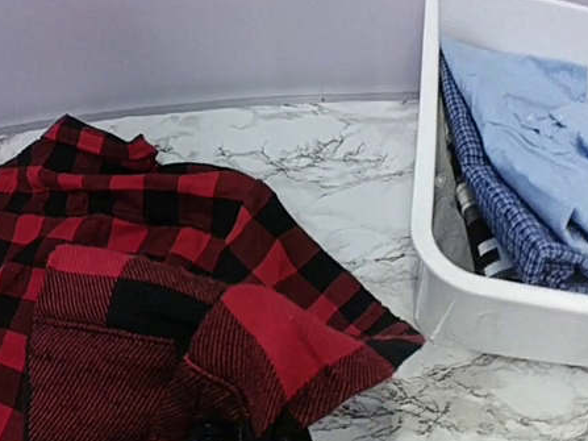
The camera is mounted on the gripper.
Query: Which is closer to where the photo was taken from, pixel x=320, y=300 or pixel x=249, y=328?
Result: pixel x=249, y=328
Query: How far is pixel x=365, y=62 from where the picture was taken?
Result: 537mm
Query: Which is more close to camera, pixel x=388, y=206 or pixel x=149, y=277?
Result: pixel x=149, y=277
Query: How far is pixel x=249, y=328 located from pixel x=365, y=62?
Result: 508mm
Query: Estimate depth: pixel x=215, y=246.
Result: 454mm
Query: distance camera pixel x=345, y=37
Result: 509mm
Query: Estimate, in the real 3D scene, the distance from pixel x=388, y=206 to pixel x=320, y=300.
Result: 129mm
